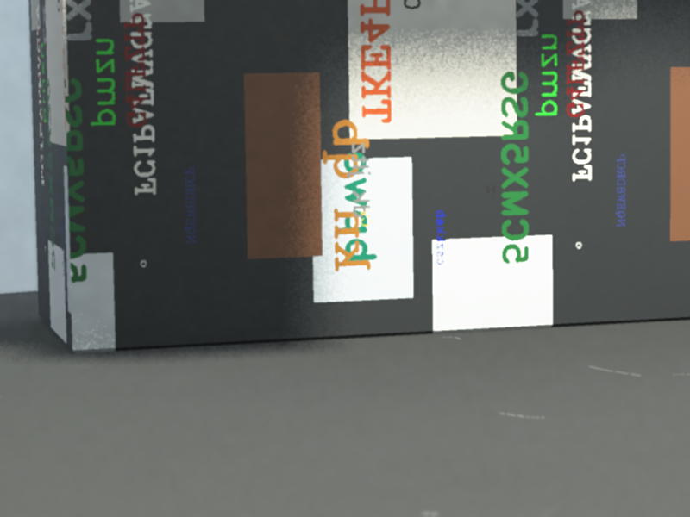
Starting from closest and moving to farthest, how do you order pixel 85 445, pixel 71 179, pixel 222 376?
pixel 85 445 → pixel 222 376 → pixel 71 179

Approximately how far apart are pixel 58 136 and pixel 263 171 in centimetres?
4.4

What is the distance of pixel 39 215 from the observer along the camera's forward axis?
0.428 meters

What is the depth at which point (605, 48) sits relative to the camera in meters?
0.404

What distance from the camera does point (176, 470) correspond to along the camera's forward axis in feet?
0.869

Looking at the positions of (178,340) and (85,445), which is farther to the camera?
(178,340)

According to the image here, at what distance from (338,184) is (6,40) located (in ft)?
8.454

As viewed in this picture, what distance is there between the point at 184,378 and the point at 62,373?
2.5 cm

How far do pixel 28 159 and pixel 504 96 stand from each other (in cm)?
259.1

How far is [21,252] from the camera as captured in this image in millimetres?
2934

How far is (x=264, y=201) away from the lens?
38.7cm

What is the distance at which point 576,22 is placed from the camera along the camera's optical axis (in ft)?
1.318

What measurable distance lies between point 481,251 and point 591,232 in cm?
2.6

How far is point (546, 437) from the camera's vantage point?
0.933 feet

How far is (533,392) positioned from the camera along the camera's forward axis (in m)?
0.325

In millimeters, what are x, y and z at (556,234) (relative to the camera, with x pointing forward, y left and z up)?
(405, -46, 5)

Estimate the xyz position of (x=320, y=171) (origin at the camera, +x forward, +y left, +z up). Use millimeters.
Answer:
(389, 5, 18)

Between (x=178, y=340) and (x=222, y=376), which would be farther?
(x=178, y=340)

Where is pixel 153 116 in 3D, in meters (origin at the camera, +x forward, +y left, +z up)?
(0.379, 0.039, 0.029)

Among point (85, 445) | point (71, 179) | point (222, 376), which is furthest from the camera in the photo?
point (71, 179)

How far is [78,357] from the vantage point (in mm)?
375

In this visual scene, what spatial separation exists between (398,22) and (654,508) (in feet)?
0.580

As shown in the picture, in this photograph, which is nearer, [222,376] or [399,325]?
[222,376]
